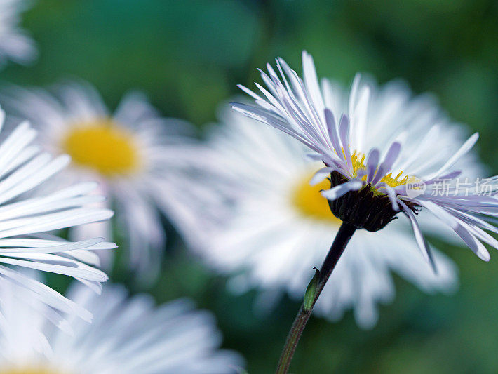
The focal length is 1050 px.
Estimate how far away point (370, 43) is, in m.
0.248
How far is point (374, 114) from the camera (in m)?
0.209
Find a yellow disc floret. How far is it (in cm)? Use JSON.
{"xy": [102, 147], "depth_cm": 20.6}
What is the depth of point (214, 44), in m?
0.274
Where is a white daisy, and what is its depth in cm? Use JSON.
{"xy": [387, 163], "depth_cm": 10.8}
